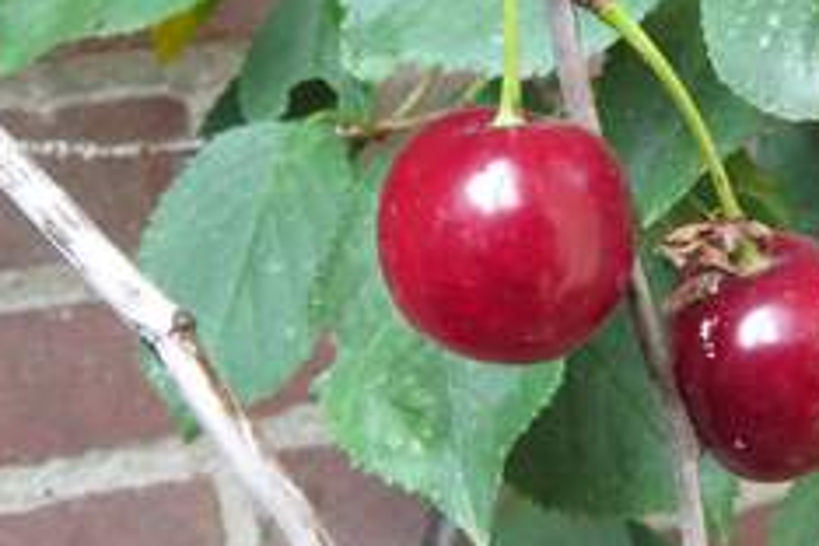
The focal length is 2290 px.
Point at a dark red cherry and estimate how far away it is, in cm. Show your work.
Location: (505, 236)
Opposite edges: (386, 183), (624, 288)
Size in the image = sqrt((624 - 386)^2 + (288 - 183)^2) = 260 px
Actual size ≈ 2.0 cm
Depth = focal length * actual size / size in the image = 2290 * 2.0 / 260 = 17.6 cm
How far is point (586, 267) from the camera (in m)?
0.174
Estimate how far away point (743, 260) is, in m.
0.197
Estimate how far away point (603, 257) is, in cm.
17.5
